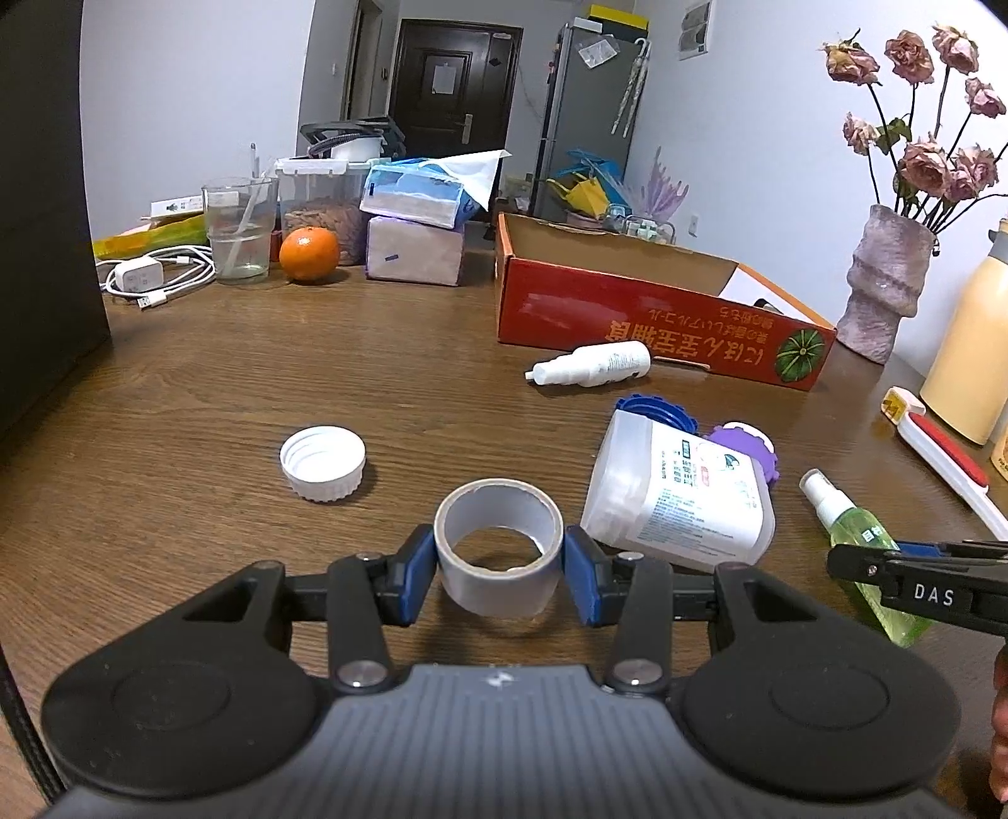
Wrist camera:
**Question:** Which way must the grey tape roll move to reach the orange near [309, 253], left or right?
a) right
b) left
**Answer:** b) left

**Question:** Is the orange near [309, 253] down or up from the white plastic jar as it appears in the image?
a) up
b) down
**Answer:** a) up

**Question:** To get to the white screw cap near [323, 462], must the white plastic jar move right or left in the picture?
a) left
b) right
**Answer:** a) left

